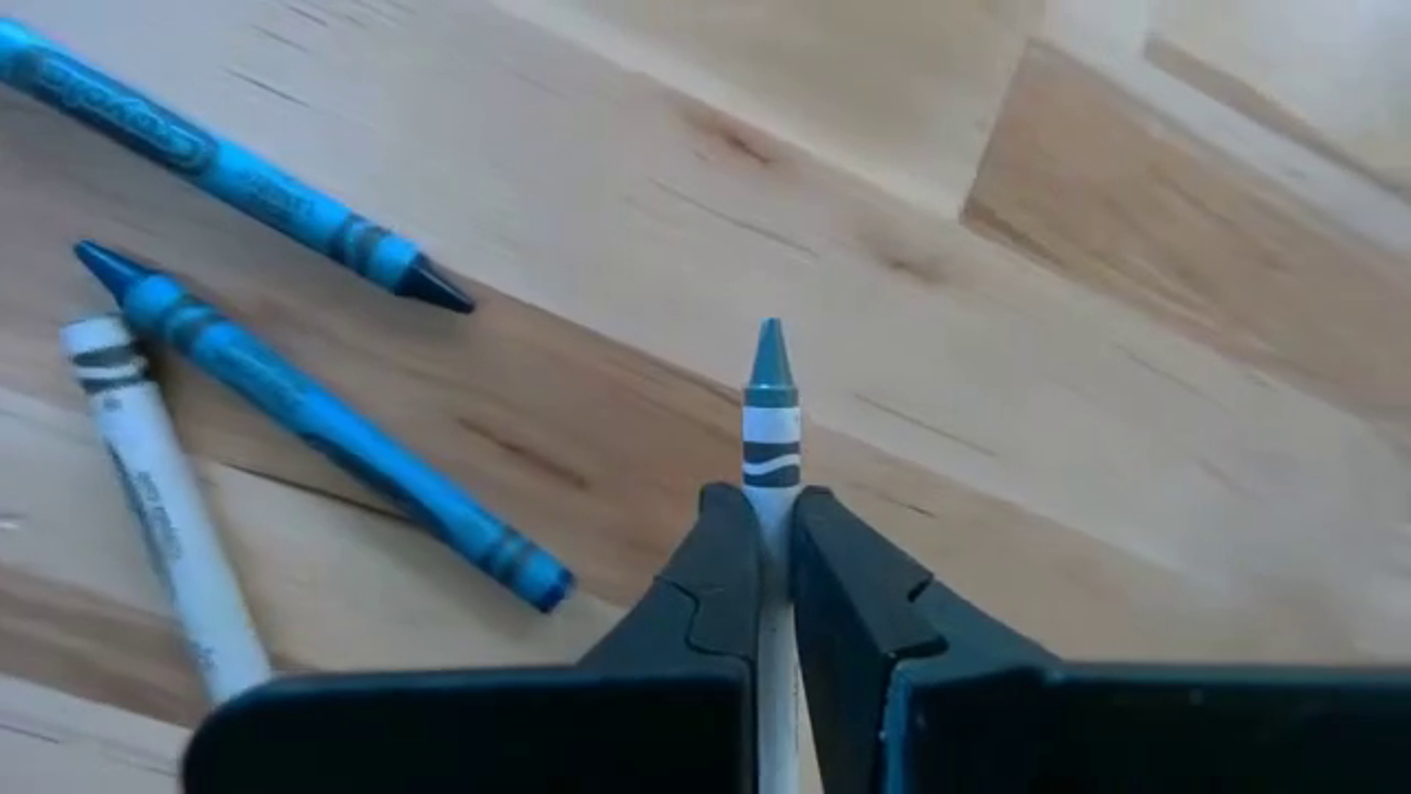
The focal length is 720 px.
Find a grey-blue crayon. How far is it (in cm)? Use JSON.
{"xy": [47, 73], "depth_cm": 10.4}
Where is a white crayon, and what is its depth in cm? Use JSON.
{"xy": [111, 365], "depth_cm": 10.8}
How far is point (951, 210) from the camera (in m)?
0.13
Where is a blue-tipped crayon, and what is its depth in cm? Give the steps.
Position in the image: (173, 318)
Edges: (76, 247), (563, 597)
Size in the image = sqrt((563 - 76)^2 + (597 - 247)^2) = 600 px
True size: about 9.2 cm
Distance from the camera = focal length * true size / size in the image = 720 * 9.2 / 600 = 11.0 cm
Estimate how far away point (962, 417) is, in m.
0.14
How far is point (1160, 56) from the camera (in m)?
0.14
